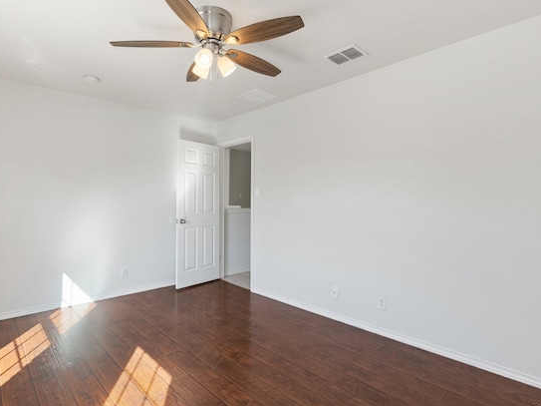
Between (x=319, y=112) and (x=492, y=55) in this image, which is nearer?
(x=492, y=55)

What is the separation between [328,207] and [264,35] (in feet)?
6.33

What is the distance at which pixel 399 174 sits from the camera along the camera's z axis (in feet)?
8.80

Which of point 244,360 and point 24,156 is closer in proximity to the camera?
point 244,360

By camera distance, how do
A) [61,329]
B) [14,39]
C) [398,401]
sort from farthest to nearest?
[61,329], [14,39], [398,401]

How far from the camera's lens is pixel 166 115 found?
13.6 ft

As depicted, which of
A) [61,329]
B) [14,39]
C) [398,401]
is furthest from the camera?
[61,329]

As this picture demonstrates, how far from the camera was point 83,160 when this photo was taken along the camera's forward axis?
3.37 metres

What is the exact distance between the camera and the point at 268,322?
297 cm

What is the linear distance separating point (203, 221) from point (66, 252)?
71.0 inches

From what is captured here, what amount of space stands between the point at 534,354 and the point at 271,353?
6.14 ft

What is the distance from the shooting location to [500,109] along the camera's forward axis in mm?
2200

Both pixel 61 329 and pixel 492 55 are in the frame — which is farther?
pixel 61 329

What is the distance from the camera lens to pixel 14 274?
9.51 ft

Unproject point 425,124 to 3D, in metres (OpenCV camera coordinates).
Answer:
(1.35, -0.69, 2.53)

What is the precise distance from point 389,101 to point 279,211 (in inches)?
69.4

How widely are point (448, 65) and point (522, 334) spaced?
6.99 ft

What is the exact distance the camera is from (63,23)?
1983 mm

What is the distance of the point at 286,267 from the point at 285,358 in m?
1.39

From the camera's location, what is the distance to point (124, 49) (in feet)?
7.66

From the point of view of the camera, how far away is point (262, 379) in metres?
2.00

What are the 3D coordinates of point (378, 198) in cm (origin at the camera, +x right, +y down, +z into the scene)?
(105, -5, 281)

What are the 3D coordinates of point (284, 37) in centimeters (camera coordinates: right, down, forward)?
(11, -132, 225)
